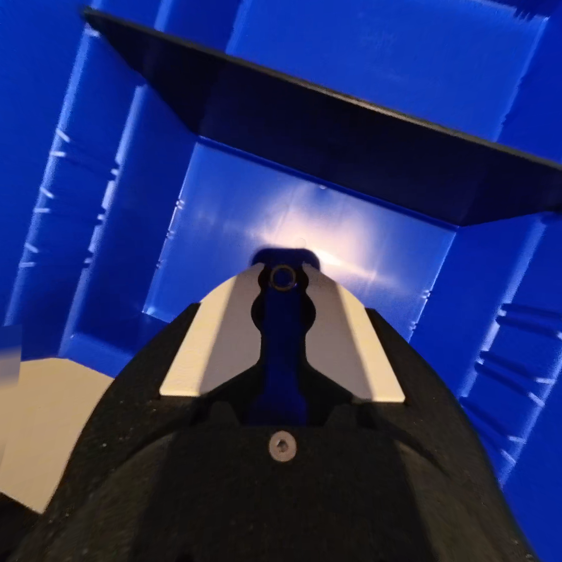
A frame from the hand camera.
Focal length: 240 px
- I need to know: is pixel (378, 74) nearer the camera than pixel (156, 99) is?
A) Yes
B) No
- B) No
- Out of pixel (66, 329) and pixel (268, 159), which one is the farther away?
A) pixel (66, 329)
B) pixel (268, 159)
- B) pixel (268, 159)
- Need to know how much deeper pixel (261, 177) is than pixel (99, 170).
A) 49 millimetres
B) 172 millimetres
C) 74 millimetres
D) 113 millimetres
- A) 49 millimetres
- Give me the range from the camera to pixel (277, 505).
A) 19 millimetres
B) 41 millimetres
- B) 41 millimetres
